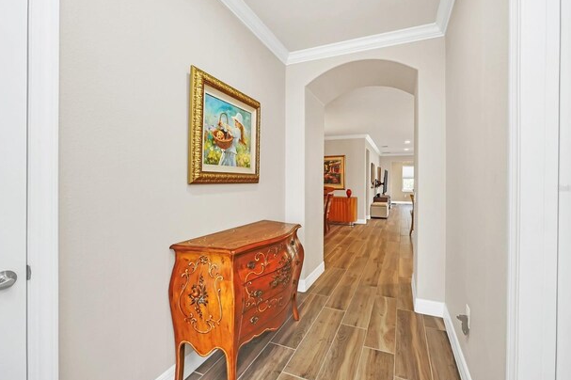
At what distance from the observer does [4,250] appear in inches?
32.2

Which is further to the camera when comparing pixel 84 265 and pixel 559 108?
pixel 84 265

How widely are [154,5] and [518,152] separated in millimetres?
1744

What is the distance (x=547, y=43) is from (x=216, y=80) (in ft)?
5.22

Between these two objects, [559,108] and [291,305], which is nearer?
[559,108]

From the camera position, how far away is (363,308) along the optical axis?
2.28m

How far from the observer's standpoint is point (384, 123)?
19.9 ft

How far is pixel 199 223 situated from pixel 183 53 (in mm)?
1036

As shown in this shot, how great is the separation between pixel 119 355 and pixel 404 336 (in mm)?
1847

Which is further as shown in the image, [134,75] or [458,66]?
[458,66]

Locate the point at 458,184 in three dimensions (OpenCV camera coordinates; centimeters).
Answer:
(115, -3, 162)

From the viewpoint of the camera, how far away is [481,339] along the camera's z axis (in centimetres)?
116

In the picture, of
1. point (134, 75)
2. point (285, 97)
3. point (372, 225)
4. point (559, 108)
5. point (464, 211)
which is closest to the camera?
point (559, 108)

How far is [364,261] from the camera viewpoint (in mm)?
3698

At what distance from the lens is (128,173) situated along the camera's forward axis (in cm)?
117

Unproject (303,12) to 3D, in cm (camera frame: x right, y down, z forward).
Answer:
(15, -146, 201)

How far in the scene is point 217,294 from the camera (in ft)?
4.22

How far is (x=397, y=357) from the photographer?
1.63 m

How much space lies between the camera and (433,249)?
218 cm

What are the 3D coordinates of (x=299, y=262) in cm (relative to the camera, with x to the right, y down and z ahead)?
(12, 59, 202)

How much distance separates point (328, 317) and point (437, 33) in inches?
104

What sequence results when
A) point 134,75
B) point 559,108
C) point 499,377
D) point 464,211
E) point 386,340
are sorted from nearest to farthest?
point 559,108 < point 499,377 < point 134,75 < point 464,211 < point 386,340

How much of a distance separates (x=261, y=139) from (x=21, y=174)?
163 centimetres
